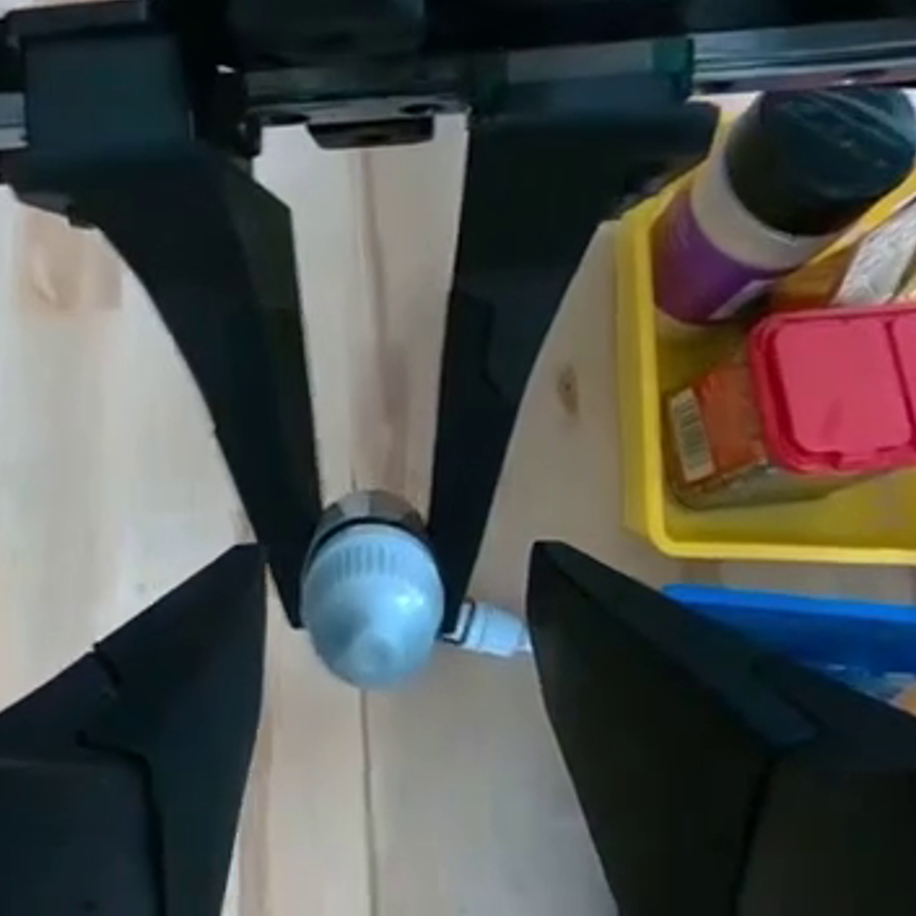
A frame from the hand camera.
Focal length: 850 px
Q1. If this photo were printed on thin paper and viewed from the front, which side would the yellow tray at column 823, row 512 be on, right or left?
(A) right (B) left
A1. (A) right

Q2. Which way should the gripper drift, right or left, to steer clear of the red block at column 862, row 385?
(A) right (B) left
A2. (B) left

